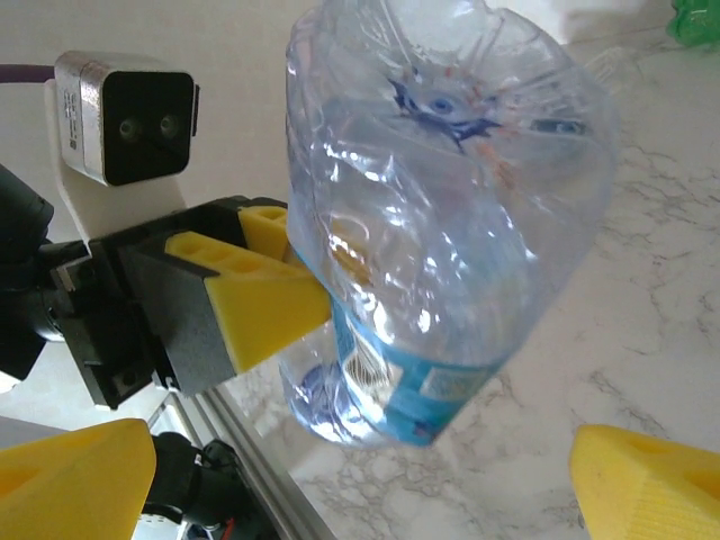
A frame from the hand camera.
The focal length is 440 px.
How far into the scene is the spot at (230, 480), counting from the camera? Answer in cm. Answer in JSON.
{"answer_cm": 54.1}
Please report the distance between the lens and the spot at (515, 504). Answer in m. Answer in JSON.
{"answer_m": 0.357}
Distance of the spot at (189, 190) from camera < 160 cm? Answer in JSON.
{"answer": true}
